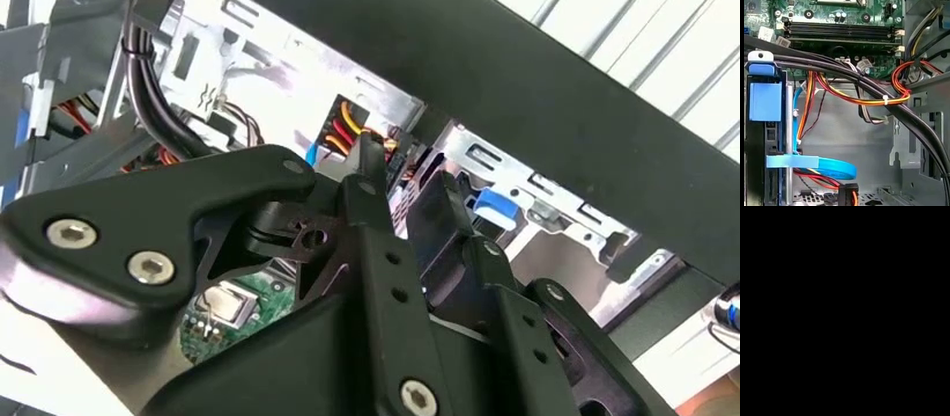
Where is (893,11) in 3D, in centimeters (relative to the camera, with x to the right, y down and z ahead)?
(6.0, -12.0, 34.9)

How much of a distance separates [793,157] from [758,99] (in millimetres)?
47

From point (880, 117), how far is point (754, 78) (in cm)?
17.9

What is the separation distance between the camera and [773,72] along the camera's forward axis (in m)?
0.167

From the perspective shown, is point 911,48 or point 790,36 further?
point 911,48

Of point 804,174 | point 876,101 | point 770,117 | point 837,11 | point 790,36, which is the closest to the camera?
point 770,117

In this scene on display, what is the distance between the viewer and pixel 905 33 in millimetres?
364

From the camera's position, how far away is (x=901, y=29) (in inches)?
13.27

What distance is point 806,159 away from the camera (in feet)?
0.524

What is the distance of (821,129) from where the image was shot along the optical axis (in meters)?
0.332

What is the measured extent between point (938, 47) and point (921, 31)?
0.047m

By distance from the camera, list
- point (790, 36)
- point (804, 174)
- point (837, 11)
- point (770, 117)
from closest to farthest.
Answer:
1. point (770, 117)
2. point (804, 174)
3. point (790, 36)
4. point (837, 11)

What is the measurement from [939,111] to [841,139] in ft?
0.427

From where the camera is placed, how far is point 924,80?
0.932ft

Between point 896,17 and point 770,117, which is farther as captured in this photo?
point 896,17

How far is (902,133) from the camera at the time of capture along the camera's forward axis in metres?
0.294

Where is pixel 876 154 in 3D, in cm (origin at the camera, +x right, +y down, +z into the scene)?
(4.0, 7.1, 34.6)

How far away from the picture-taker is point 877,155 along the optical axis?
34.6cm

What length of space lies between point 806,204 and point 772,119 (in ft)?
0.447

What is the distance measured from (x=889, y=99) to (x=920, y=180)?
113 mm

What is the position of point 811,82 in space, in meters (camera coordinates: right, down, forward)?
(-0.037, -0.021, 0.262)

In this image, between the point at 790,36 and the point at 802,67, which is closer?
the point at 802,67

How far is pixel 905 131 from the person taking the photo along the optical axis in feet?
0.967
